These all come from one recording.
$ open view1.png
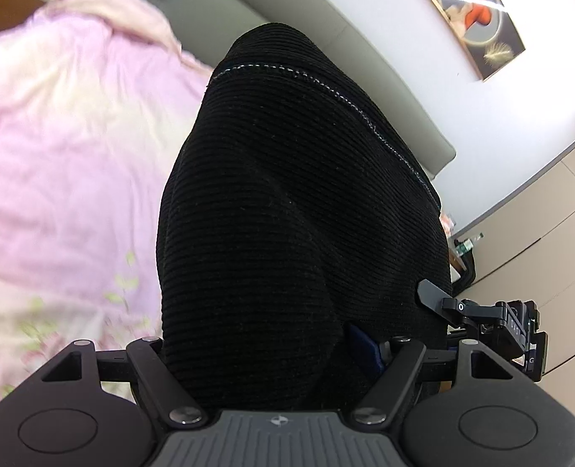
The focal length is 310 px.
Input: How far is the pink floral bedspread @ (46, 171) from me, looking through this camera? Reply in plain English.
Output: The depth of the pink floral bedspread @ (46, 171) is 324 millimeters.
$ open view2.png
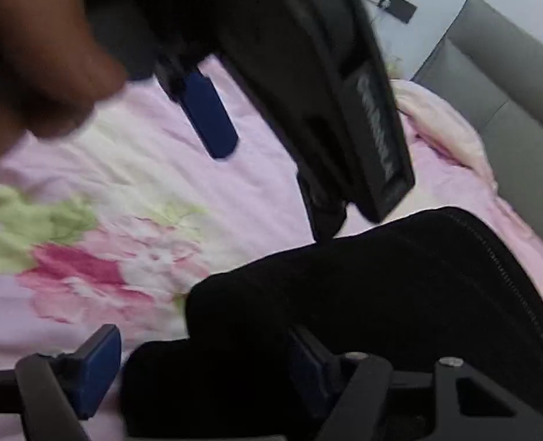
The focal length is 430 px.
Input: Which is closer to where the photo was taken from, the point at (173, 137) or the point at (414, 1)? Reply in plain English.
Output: Depth-wise, of the point at (173, 137) and the point at (414, 1), the nearer is the point at (173, 137).
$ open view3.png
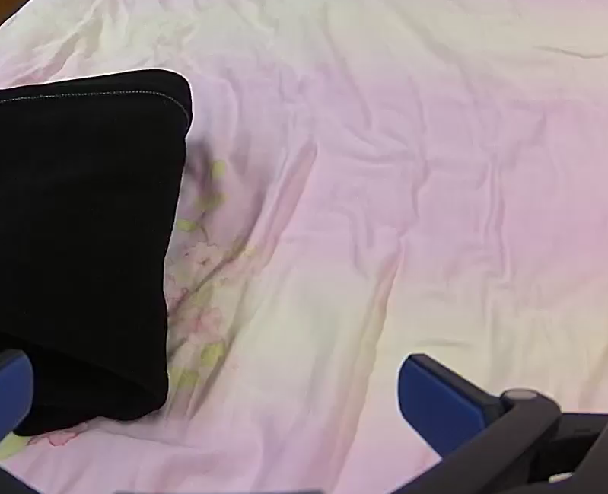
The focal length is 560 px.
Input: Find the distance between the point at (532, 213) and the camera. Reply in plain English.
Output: From the viewpoint of this photo, the point at (532, 213) is 458 millimeters away.
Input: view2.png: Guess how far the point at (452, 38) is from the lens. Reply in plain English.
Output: The distance from the camera to the point at (452, 38) comes out to 1354 millimeters.
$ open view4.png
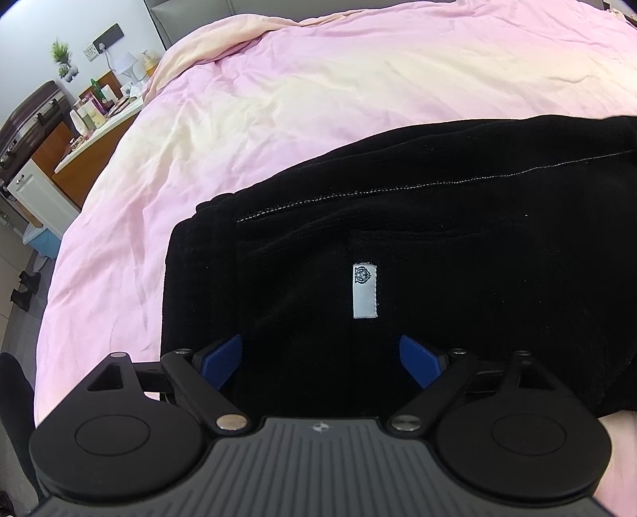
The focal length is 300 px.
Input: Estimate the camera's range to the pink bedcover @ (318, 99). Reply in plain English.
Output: The distance from the camera to the pink bedcover @ (318, 99) is 340 millimeters.
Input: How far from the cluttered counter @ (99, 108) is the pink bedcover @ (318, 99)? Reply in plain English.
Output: The actual distance between the pink bedcover @ (318, 99) and the cluttered counter @ (99, 108) is close to 1181 millimeters.
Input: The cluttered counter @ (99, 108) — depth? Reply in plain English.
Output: From the viewpoint of this photo, the cluttered counter @ (99, 108) is 876 millimeters away.
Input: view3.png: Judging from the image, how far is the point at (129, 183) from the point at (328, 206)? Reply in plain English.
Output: A string stretched from the point at (129, 183) to the point at (328, 206) would measure 165 millimeters.
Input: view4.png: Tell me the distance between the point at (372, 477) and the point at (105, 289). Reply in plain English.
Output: The distance separating the point at (372, 477) and the point at (105, 289) is roughly 310 millimeters.
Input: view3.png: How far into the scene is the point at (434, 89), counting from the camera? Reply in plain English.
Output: The point at (434, 89) sits 580 millimeters from the camera.
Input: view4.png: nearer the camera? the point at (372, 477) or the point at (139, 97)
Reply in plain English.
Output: Between the point at (372, 477) and the point at (139, 97), the one more in the foreground is the point at (372, 477).
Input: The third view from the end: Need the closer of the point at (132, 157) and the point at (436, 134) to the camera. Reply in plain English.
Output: The nearer to the camera, of the point at (132, 157) and the point at (436, 134), is the point at (132, 157).
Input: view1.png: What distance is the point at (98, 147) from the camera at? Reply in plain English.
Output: The distance between the lens and the point at (98, 147) is 417 millimeters.
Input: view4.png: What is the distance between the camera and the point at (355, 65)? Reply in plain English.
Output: From where the picture was taken, the point at (355, 65) is about 376 millimeters away.
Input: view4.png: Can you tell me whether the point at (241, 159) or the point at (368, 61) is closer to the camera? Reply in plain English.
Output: Out of the point at (241, 159) and the point at (368, 61), closest to the camera is the point at (241, 159).
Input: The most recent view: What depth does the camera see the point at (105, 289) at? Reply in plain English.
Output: The point at (105, 289) is at a depth of 249 millimeters.
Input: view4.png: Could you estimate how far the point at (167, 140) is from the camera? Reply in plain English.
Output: The depth of the point at (167, 140) is 380 millimeters.
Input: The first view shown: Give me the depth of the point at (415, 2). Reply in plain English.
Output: The point at (415, 2) lies at roughly 1023 millimeters from the camera.
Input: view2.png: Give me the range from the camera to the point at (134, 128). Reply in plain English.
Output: Relative to the camera, the point at (134, 128) sits at a depth of 410 millimeters.
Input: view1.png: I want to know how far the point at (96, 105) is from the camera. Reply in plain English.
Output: The point at (96, 105) is at a depth of 458 millimeters.
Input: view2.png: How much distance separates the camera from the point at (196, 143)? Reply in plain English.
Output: The camera sees the point at (196, 143) at a depth of 456 millimeters.
